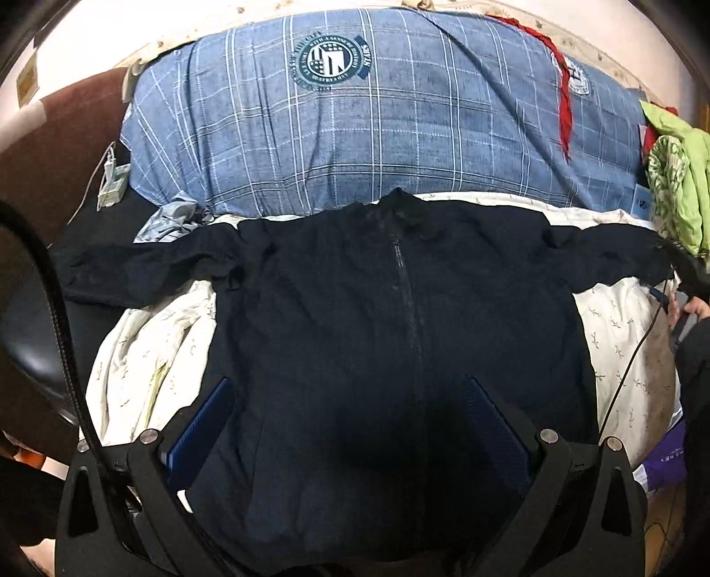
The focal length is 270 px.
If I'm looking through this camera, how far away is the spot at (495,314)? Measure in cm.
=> 29.1
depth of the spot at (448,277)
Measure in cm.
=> 33.7
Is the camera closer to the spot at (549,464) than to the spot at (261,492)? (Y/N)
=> Y.
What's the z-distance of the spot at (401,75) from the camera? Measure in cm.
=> 39.3
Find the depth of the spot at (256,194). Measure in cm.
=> 51.4
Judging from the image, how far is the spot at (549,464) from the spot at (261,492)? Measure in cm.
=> 24.8
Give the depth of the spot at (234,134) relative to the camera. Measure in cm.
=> 44.9
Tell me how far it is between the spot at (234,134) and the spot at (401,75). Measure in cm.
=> 35.2
